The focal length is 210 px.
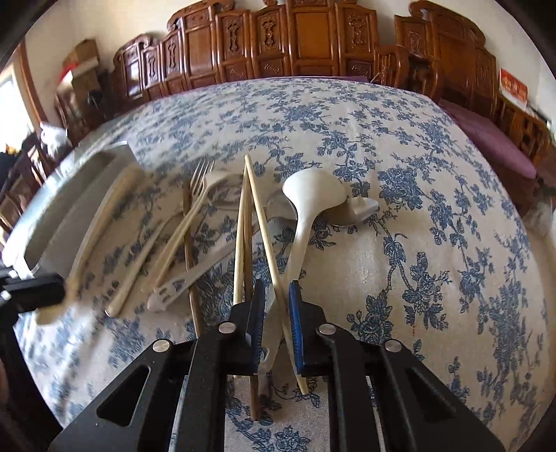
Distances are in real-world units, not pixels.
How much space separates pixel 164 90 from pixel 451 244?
5.788ft

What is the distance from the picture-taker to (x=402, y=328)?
0.108 m

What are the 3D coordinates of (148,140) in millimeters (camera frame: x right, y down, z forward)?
(-252, -184, 336)

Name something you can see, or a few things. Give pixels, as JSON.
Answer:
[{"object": "metal tray", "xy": [66, 195]}]

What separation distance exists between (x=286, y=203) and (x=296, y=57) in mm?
1177

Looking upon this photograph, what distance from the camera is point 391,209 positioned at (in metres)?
0.166

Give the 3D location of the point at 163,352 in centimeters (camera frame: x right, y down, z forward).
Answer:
(-4.1, 4.3, 6.2)

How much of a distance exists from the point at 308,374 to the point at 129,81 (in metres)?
2.100

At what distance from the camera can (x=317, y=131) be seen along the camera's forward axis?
0.259 metres

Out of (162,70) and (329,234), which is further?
(162,70)

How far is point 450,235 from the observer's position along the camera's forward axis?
142 mm

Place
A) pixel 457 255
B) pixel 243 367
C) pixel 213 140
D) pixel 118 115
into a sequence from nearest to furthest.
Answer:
pixel 243 367 → pixel 457 255 → pixel 213 140 → pixel 118 115

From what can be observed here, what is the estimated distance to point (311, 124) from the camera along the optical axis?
0.879ft

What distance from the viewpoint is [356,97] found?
13.67 inches

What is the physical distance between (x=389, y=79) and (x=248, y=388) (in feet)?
3.011

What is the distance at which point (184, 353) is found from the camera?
69mm

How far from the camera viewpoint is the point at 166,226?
0.184m

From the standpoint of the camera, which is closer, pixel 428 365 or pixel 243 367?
pixel 243 367
